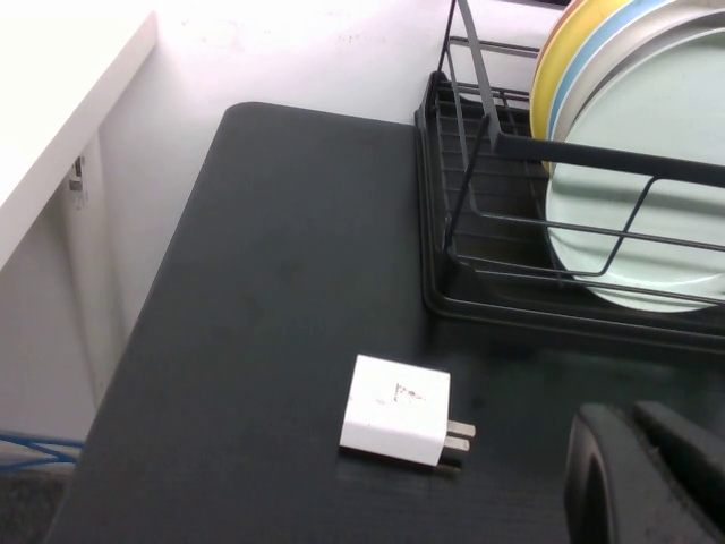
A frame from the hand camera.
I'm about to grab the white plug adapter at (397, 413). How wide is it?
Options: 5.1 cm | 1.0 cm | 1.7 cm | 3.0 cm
5.1 cm
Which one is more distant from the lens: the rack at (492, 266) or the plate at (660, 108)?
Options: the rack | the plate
the rack
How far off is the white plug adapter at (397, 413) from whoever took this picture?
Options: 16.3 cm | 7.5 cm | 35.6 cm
35.6 cm
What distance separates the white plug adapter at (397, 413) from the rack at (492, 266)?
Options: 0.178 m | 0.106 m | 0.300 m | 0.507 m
0.178 m
